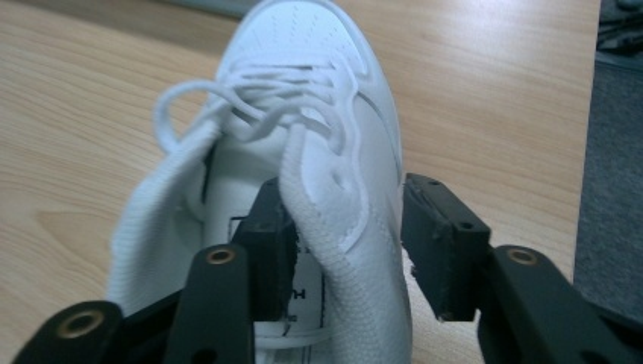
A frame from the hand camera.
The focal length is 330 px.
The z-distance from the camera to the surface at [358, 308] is 8.3 cm.
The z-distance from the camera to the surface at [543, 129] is 20.3 cm.
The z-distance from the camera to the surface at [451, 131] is 20.7 cm.
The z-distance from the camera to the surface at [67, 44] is 27.9 cm.
